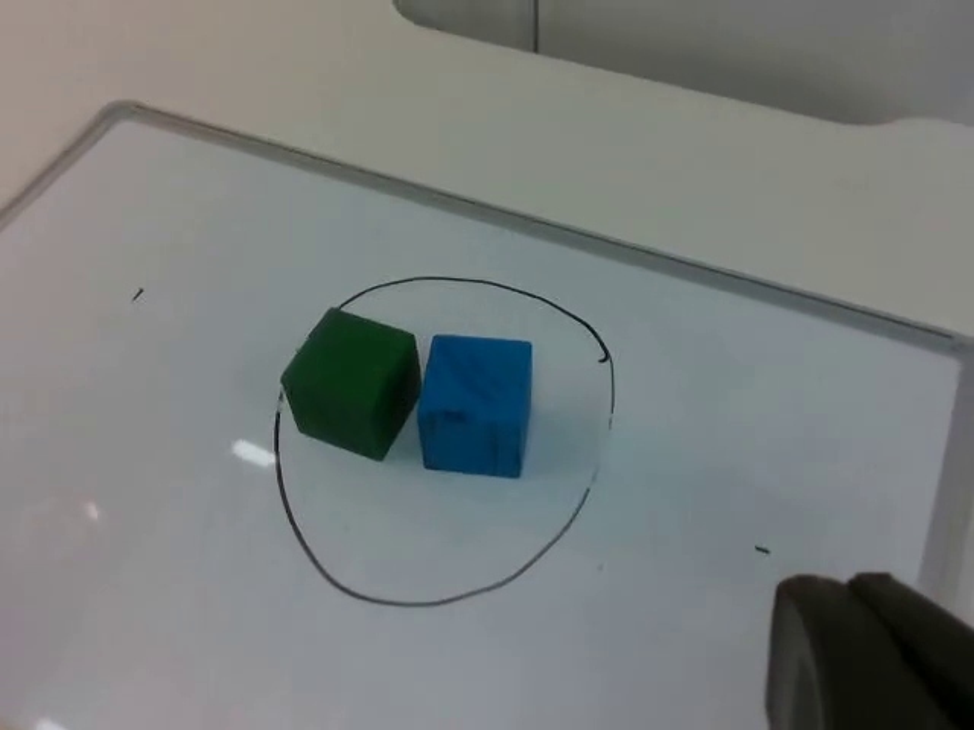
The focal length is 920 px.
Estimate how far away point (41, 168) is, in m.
0.621
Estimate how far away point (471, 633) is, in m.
0.417
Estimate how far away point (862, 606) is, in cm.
10.7
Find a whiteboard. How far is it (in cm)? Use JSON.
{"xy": [772, 447], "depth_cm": 47.2}
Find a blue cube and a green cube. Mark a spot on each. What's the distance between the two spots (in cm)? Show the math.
Blue cube: pixel (475, 396), depth ≈ 43.0 cm
Green cube: pixel (350, 380), depth ≈ 44.0 cm
Difference across the image ≈ 6.0 cm
Depth difference = 44.0 − 43.0 = 1.0 cm
Distance = √(difference across the image² + depth difference²) = √(6.0² + 1.0²) = 6.1 cm
